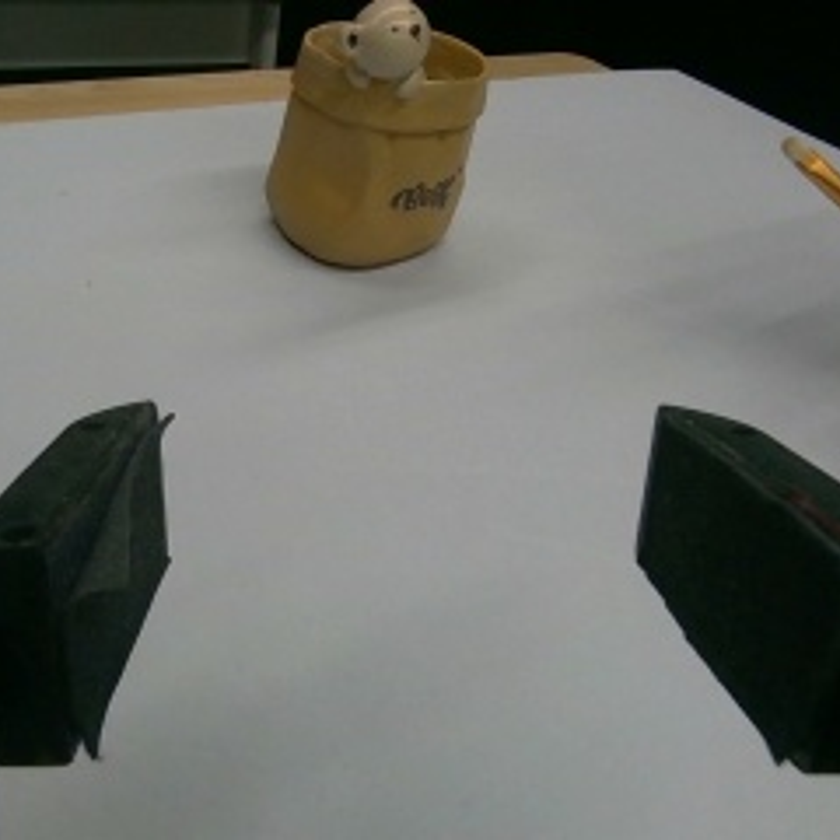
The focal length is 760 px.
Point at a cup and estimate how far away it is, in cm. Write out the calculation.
Location: (376, 166)
Edges: (289, 112), (465, 158)
Span in pixels = sqrt((465 - 289)**2 + (158 - 112)**2) = 182 px
True span ~ 7.3 cm
Depth = focal length * true span / span in pixels = 760 * 7.3 / 182 = 30.5 cm
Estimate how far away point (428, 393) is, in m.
0.271
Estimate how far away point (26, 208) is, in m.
0.320
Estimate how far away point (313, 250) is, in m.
0.316
